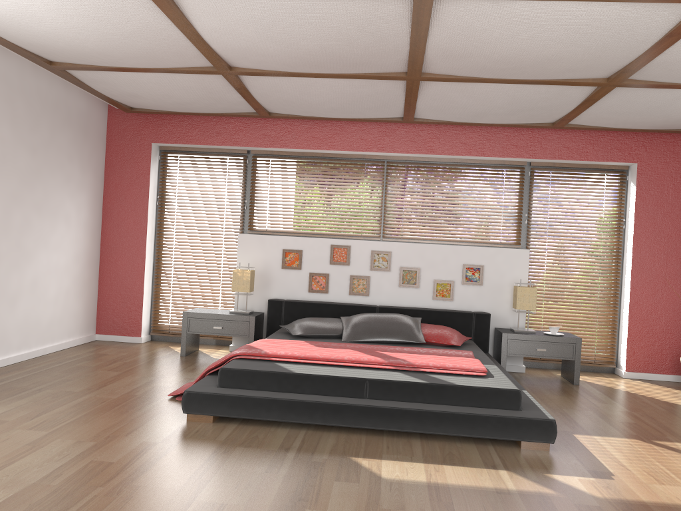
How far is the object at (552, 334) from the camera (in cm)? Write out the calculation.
Edge pixels: (543, 332), (564, 334)
Real span ~ 19.1 cm
Span in the image = sqrt((564 - 543)**2 + (334 - 332)**2) = 21 px
Focal length ~ 590 px
Depth = focal length * real span / span in the image = 590 * 19.1 / 21 = 536.6 cm
